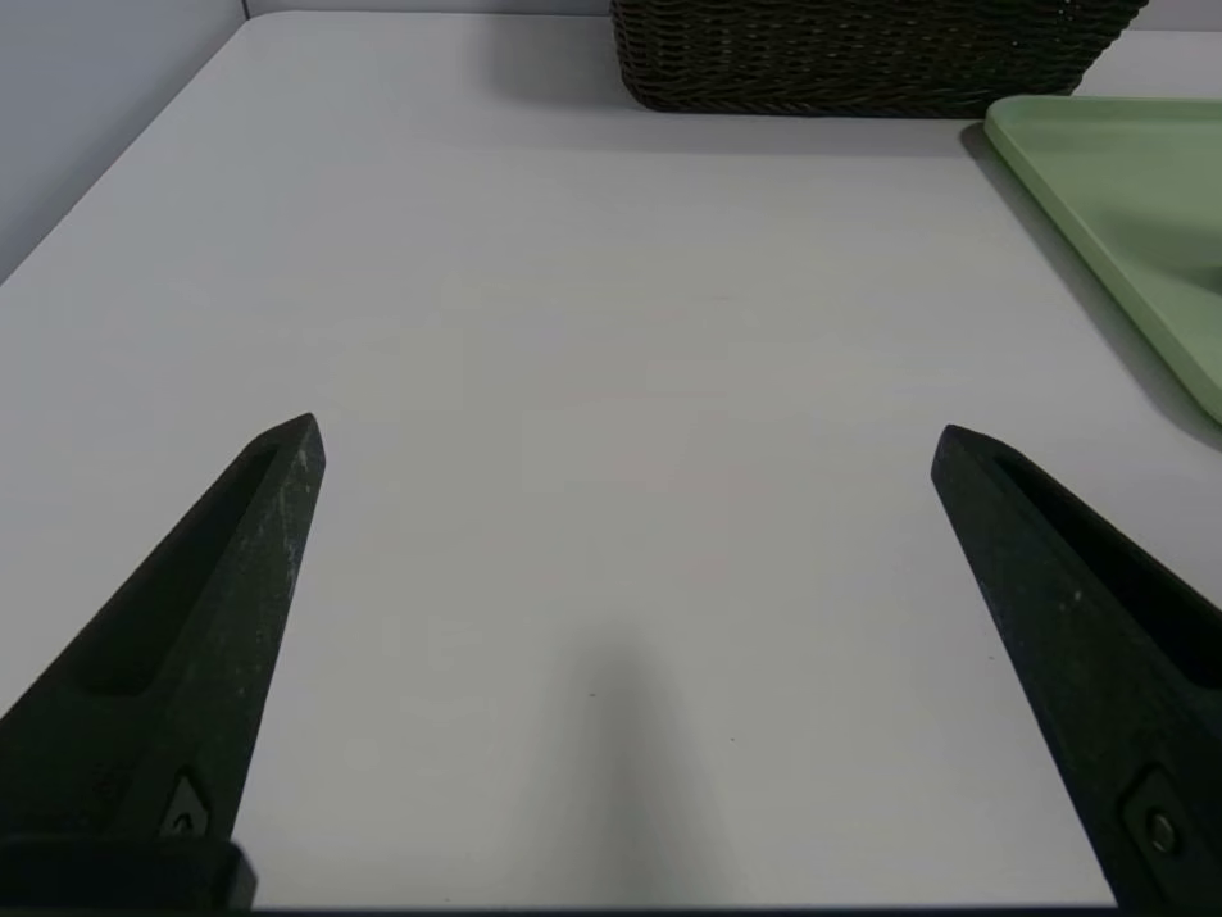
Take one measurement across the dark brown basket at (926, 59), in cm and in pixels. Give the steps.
Physical span ~ 23.8 cm
Edges: (619, 58), (1094, 58)
Span in the image = 1094 - 619 = 475 px
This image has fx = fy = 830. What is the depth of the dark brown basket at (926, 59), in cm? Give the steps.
Distance = focal length * physical span / span in the image = 830 * 23.8 / 475 = 41.6 cm
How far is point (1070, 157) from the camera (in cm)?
40.3
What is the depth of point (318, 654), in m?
0.20
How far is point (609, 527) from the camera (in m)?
0.23
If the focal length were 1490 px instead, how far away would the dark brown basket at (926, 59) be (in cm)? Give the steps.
Distance = focal length * physical span / span in the image = 1490 * 23.8 / 475 = 74.7 cm
